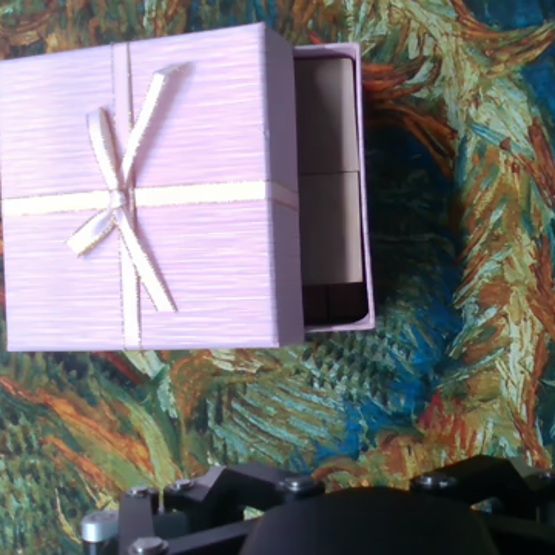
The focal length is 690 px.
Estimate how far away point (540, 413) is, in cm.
42.9
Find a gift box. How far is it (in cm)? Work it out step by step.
Pixel: (181, 144)
Edge pixels: (2, 197), (364, 181)
Apparent size = √((364 − 2)² + (197 − 181)²) = 362 px
True size ≈ 18.5 cm
Depth = focal length × true size / apparent size = 690 × 18.5 / 362 = 35.3 cm
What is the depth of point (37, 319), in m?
0.355
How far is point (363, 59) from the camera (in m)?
0.425
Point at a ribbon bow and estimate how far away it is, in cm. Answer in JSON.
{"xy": [113, 218], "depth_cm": 34.3}
